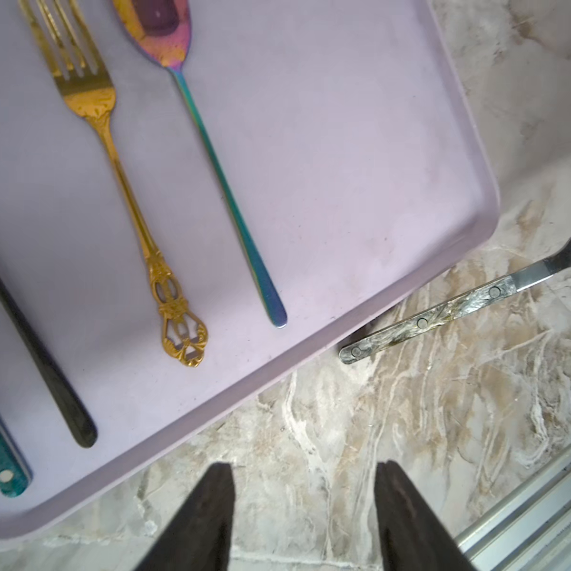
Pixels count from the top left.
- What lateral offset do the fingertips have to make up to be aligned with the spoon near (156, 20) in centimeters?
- left by 7.9cm
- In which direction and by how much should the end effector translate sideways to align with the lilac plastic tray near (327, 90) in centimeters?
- right by 1.3cm
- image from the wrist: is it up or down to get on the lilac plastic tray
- up
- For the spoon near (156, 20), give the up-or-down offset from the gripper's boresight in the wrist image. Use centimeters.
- up by 13.2cm
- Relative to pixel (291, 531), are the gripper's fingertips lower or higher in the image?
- higher
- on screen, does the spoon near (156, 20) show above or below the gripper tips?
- above
